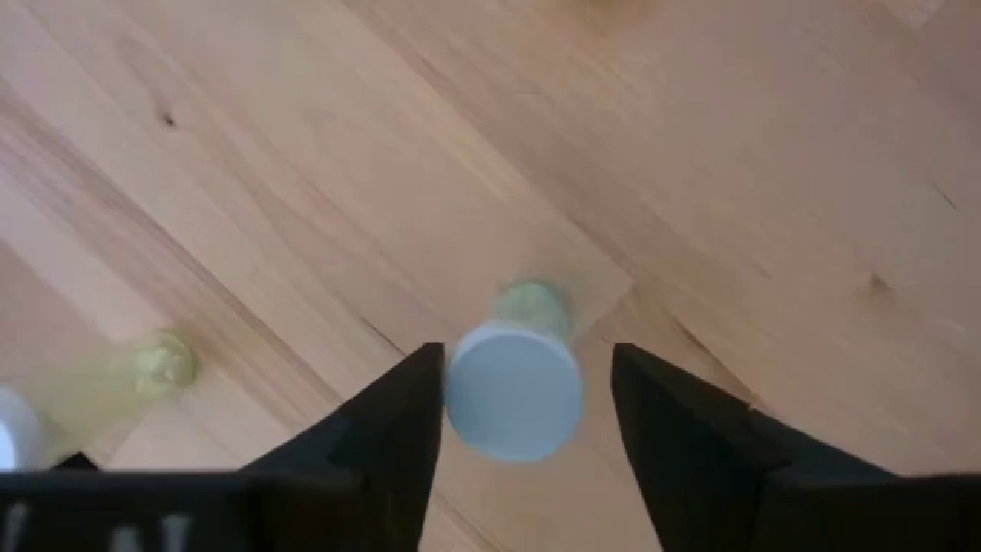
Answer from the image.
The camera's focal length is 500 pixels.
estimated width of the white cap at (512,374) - 2.5 centimetres.
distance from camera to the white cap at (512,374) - 9.3 centimetres.
